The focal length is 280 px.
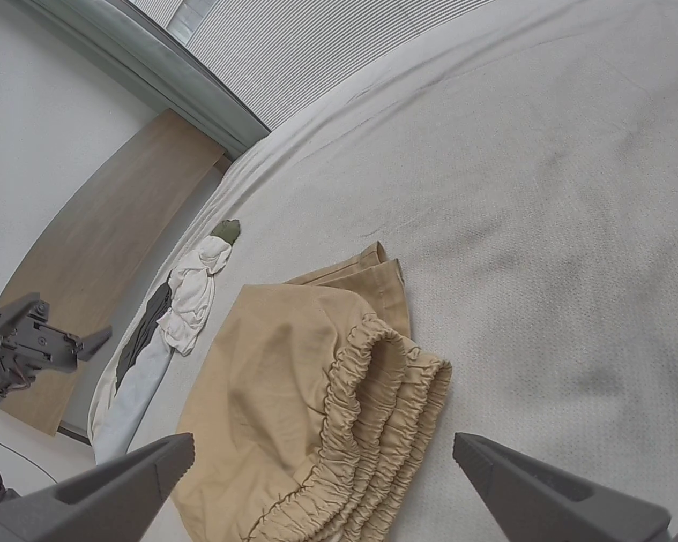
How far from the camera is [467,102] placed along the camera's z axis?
0.300 meters

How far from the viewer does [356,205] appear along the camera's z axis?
12.54 inches

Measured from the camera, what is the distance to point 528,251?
0.495ft

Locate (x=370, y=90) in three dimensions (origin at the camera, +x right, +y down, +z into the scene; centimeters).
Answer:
(7.6, -42.0, 58.9)

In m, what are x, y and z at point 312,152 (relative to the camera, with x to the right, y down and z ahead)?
(-0.052, -0.242, 0.548)

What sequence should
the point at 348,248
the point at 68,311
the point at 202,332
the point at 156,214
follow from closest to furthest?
the point at 348,248 < the point at 202,332 < the point at 68,311 < the point at 156,214

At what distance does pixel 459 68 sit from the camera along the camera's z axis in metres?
0.373

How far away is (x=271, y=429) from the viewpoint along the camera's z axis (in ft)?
0.505

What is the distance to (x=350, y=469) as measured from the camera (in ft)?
0.355

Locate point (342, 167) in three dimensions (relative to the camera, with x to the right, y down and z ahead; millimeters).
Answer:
(6, -154, 406)

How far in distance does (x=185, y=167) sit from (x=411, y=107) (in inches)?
46.61

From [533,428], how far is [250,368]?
18.5 cm

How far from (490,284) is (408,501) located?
13.0cm

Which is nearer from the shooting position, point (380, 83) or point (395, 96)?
point (395, 96)

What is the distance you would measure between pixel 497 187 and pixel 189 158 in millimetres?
1407

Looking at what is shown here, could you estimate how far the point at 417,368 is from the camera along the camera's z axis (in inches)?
4.67

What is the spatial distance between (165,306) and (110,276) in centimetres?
56.1

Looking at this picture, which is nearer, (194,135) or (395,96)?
(395,96)

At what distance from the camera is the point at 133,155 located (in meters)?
1.005

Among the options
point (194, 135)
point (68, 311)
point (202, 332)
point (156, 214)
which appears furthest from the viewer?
point (194, 135)

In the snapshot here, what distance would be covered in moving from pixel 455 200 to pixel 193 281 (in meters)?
0.457

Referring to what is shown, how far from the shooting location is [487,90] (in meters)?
0.291

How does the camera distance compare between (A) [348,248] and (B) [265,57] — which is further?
(B) [265,57]
